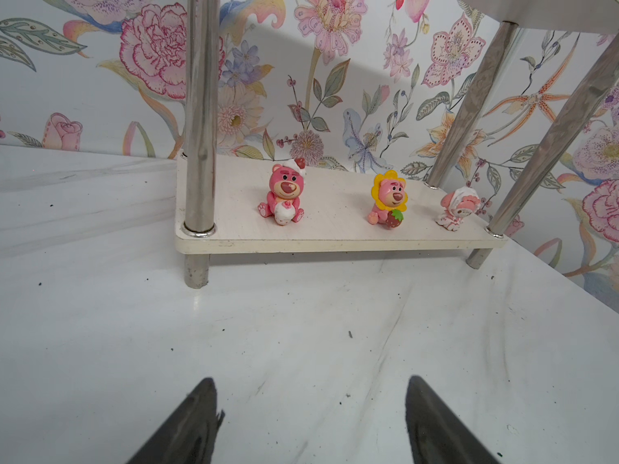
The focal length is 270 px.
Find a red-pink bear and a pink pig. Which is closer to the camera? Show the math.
Red-pink bear: pixel (288, 178), depth ≈ 28.4 cm
Pink pig: pixel (459, 202), depth ≈ 38.9 cm
Depths: 28.4 < 38.9
Closer to the camera: red-pink bear
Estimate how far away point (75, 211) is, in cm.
32.7
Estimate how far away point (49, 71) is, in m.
0.406
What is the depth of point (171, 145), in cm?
52.9
